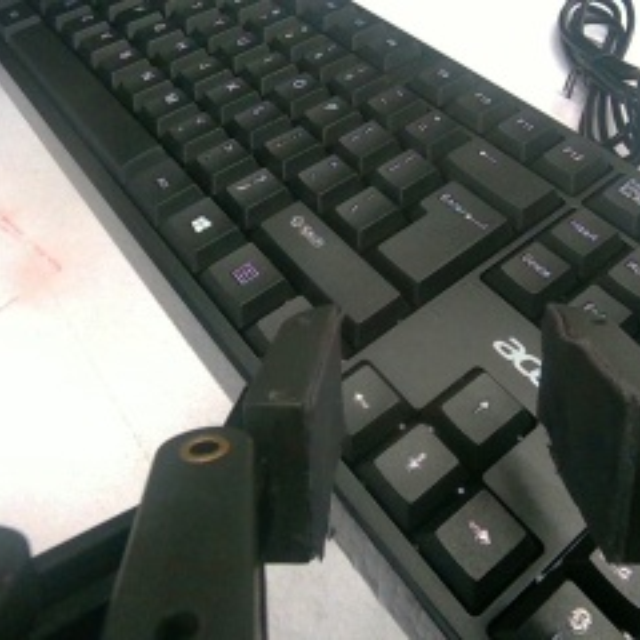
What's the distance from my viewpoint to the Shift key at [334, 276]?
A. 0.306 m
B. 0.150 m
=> B.
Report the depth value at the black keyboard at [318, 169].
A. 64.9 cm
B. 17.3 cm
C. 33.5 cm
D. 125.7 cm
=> B.
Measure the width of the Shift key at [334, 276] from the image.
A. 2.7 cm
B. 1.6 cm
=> B.
